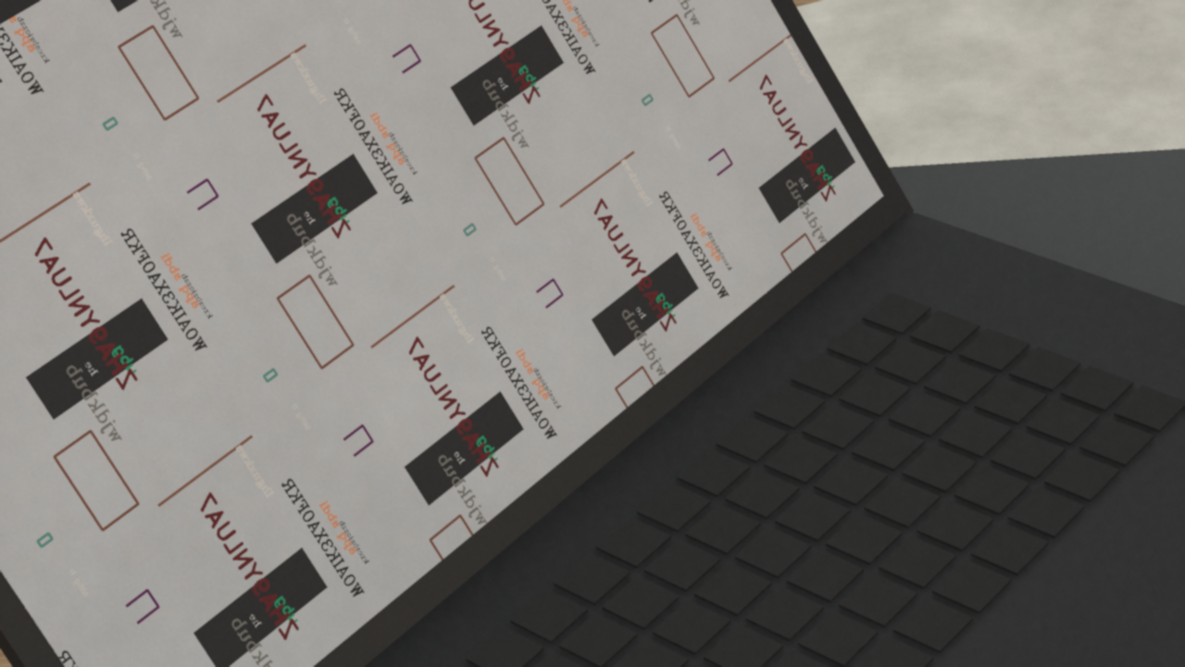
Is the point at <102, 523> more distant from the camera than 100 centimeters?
No

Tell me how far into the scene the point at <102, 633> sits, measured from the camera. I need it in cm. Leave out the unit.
72.3

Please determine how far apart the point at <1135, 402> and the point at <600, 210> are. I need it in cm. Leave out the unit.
17.6

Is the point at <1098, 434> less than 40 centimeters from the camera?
No

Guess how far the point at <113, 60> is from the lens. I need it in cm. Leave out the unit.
75.4

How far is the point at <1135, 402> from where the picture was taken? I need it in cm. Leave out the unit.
81.4

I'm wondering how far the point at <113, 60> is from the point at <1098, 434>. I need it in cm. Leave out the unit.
31.1

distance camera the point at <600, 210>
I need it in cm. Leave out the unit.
84.1

